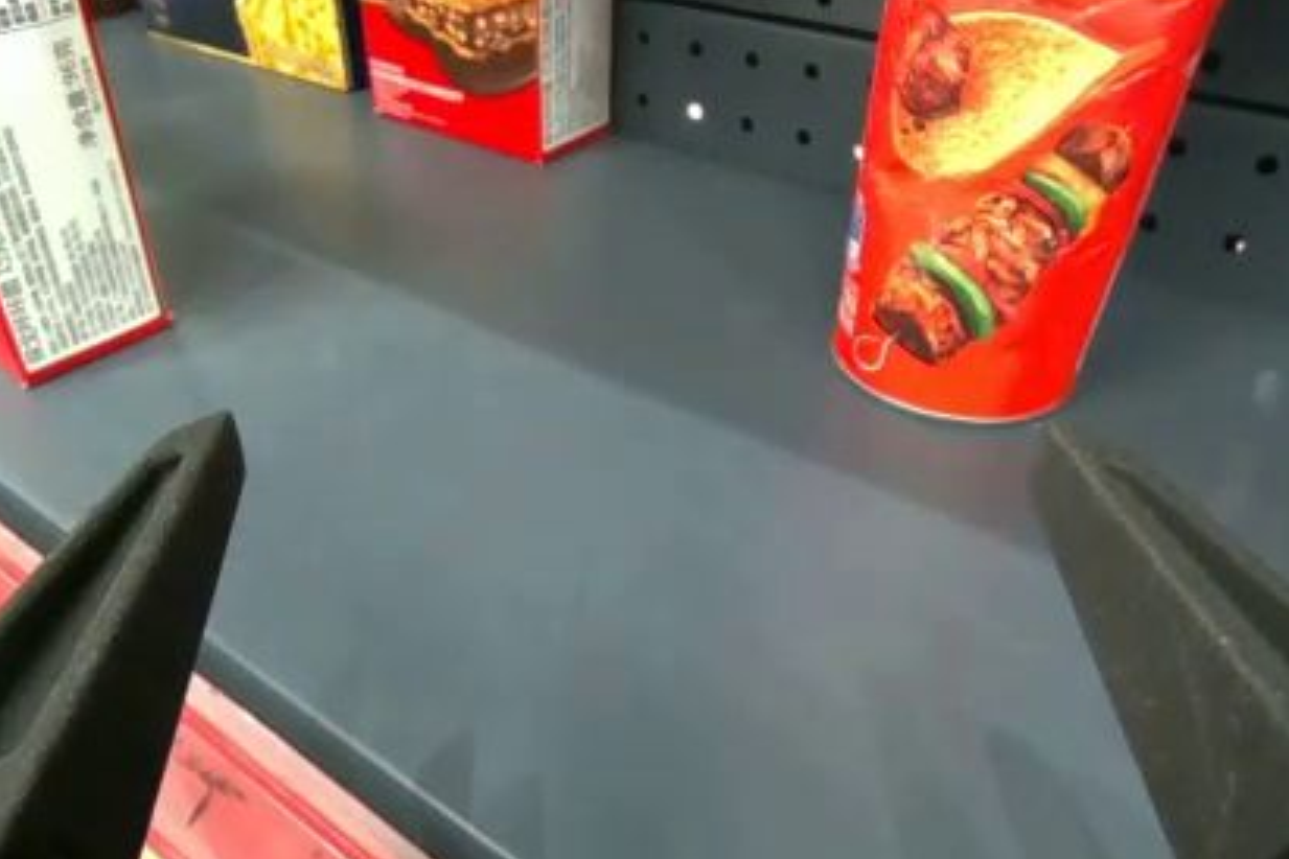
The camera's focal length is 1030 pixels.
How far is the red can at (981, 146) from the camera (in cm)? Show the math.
True span ≈ 7.4 cm
Endpoints: (866, 123), (1152, 180)
Span in pixels = √((1152 - 866)² + (180 - 123)²) = 292 px
Distance = focal length · true span / span in pixels = 1030 · 7.4 / 292 = 26.1 cm
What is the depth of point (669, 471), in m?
0.289
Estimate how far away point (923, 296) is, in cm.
28.9
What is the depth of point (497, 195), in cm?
41.8
